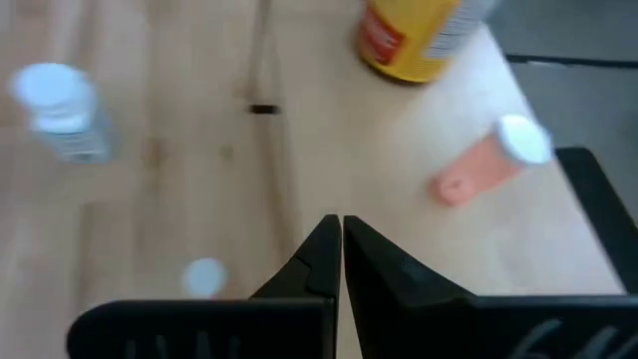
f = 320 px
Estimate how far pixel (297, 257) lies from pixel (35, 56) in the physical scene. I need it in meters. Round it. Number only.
0.41
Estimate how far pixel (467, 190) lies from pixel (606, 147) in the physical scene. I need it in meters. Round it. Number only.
2.33
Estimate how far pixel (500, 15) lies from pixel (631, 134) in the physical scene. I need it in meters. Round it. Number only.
1.10
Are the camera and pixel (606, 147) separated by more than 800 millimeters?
yes
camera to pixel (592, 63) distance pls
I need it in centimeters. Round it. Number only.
223
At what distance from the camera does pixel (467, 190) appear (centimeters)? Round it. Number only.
18
